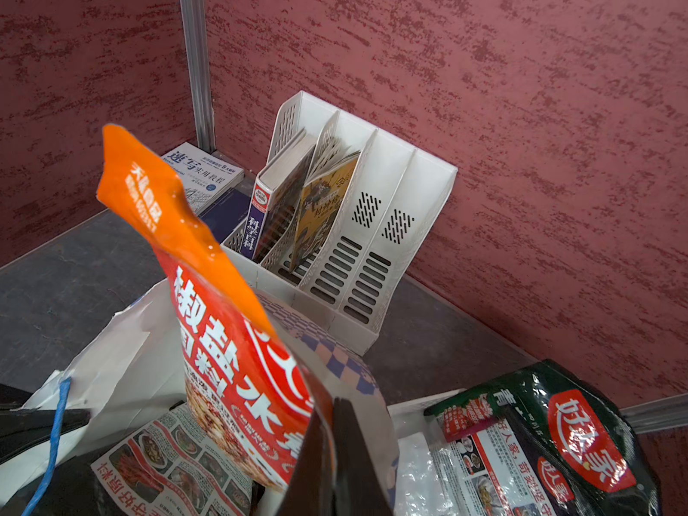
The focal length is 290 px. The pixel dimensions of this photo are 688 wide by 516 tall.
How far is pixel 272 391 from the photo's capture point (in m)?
0.107

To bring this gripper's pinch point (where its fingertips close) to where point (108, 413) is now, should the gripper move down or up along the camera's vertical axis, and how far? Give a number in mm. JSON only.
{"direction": "down", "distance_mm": 68}

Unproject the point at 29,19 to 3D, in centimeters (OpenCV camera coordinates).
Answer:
(-45.7, -32.4, 39.0)

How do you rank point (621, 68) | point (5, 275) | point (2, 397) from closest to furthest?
point (2, 397)
point (621, 68)
point (5, 275)

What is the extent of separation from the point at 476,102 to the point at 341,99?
0.789ft

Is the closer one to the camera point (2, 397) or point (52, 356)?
point (2, 397)

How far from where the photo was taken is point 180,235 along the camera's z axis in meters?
0.093

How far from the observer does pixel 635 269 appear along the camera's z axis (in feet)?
1.641

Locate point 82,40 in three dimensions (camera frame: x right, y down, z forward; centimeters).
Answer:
(-43.8, -34.0, 45.4)

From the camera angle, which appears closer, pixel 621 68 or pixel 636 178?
pixel 621 68

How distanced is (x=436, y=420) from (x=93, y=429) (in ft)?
1.529

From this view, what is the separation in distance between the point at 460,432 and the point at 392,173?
0.434 meters

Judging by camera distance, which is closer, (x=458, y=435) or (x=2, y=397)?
(x=2, y=397)

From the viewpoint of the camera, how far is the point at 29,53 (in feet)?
1.332

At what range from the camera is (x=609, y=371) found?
2.097ft

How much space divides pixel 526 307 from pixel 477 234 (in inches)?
7.67

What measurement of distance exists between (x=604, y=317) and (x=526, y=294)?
0.129 metres

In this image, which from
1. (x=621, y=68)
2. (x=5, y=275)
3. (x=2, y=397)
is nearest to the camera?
(x=2, y=397)

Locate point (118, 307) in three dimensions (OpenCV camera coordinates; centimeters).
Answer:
(-40.0, 8.1, 49.3)

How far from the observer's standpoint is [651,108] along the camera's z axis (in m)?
0.378

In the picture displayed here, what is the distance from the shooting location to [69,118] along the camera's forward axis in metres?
0.492

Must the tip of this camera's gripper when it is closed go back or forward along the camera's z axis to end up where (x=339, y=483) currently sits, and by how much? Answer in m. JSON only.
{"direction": "back", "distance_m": 0.028}

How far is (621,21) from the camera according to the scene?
0.343 m

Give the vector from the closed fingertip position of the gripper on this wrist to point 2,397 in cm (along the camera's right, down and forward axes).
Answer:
(-21.3, 3.4, 7.8)

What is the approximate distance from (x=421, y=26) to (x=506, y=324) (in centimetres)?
59.7

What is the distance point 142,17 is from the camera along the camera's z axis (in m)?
0.516

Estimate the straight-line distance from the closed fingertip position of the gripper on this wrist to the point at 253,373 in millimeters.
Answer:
35
